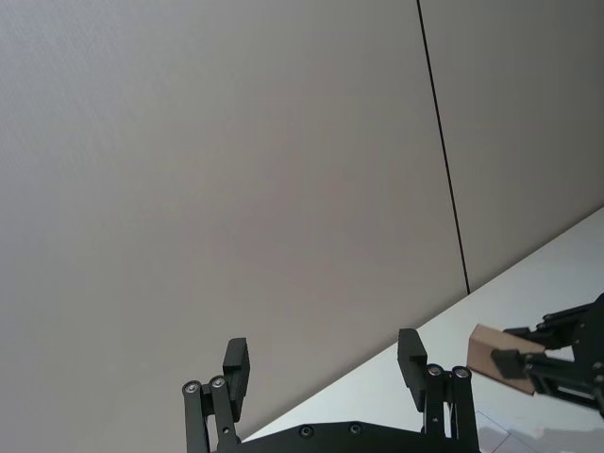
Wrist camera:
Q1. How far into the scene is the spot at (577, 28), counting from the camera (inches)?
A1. Roughly 23.5 in

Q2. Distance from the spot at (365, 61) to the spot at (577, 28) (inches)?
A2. Roughly 16.9 in

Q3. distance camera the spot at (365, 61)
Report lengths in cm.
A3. Roughly 42.8 cm

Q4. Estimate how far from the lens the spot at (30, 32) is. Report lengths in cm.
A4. Roughly 28.9 cm

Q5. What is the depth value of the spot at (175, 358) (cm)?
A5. Roughly 38.2 cm

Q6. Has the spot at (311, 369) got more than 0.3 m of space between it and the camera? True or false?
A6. True

